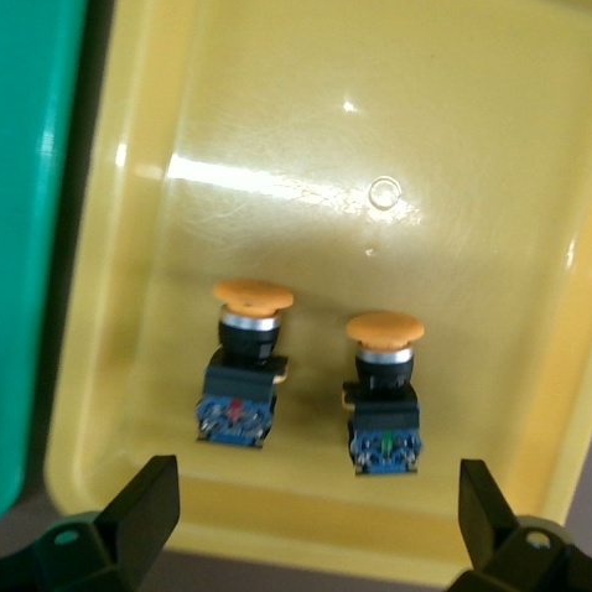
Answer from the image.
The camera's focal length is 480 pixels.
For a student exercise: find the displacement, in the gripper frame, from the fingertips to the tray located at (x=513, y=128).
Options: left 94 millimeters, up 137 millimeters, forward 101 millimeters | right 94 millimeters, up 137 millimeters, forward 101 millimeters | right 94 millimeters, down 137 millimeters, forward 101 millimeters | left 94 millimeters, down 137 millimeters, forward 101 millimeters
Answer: right 94 millimeters, up 137 millimeters, forward 101 millimeters
